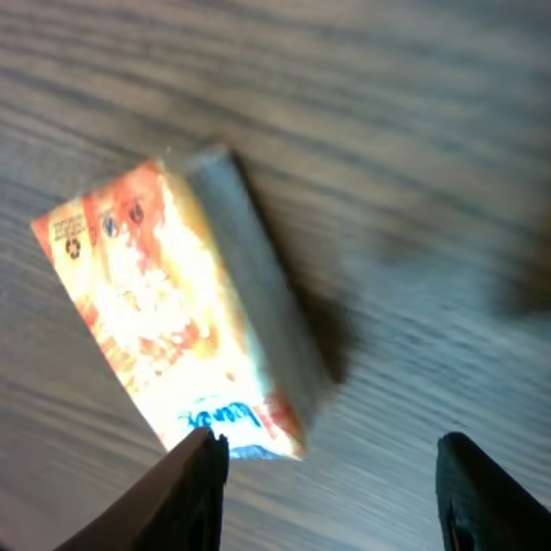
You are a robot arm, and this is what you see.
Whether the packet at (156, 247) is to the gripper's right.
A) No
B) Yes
A
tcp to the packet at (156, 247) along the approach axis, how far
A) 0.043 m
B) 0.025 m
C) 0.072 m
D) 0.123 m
B
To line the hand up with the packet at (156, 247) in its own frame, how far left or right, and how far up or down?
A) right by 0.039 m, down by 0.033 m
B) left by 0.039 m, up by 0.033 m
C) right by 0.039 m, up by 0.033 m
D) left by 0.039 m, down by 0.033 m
B
